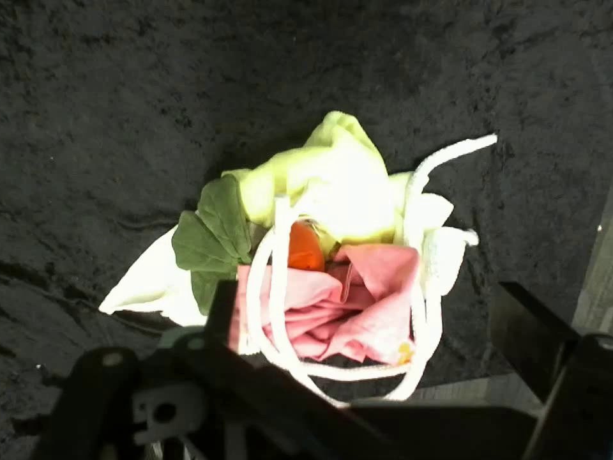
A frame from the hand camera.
* **the surface at 35,405 z-depth (meters):** 0.59
* **estimated depth of the pink shirt near 378,306 (meters):** 0.44
* **the yellow-green towel near 350,186 z distance from camera (meters):** 0.46
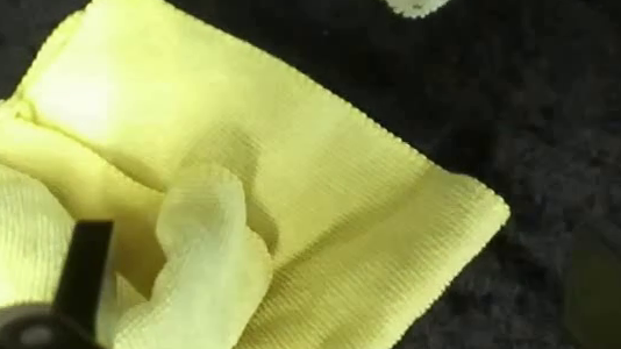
* **the surface at 121,265 z-depth (meters):** 0.24
* **estimated depth of the surface at 561,21 (meters):** 0.26
* **the green towel near 305,211 z distance from camera (meters):** 0.27
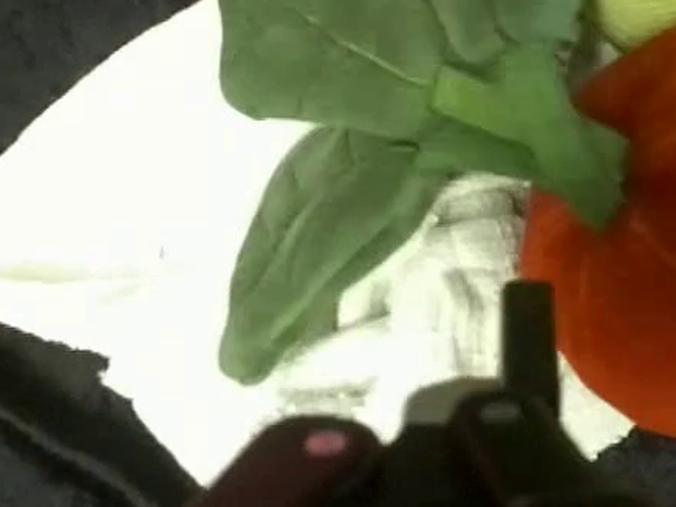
* **the surface at 82,221 z-depth (meters):** 0.32
* **estimated depth of the surface at 149,294 (meters):** 0.32
* **the surface at 273,393 z distance from camera (meters):** 0.28
